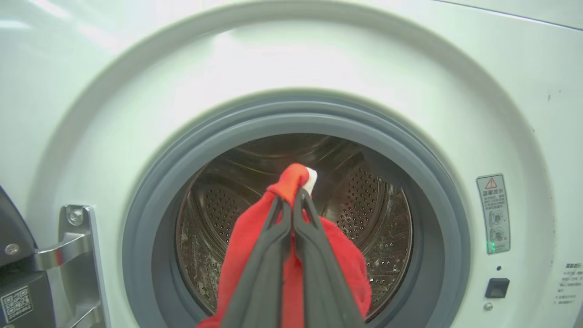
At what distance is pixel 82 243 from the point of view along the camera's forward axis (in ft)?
0.59

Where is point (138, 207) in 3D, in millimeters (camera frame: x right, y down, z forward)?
(-125, 40, 183)

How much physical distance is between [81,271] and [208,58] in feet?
0.68

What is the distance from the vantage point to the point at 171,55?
161 millimetres

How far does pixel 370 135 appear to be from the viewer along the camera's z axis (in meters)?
0.17

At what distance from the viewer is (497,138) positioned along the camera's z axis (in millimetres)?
165

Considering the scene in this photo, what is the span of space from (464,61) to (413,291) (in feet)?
0.73

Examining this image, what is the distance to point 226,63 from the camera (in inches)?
6.43

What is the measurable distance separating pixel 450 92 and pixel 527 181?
0.10 metres

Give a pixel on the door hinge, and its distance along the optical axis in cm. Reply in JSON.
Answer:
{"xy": [68, 246], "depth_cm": 16.8}

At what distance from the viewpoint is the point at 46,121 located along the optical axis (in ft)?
0.51

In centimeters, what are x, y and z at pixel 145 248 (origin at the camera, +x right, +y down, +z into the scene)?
(-12.6, 7.8, 19.2)

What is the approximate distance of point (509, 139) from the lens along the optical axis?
0.537 feet

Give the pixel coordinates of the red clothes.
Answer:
(248,241)

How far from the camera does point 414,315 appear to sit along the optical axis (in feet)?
0.73

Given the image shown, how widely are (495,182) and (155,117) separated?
0.27m
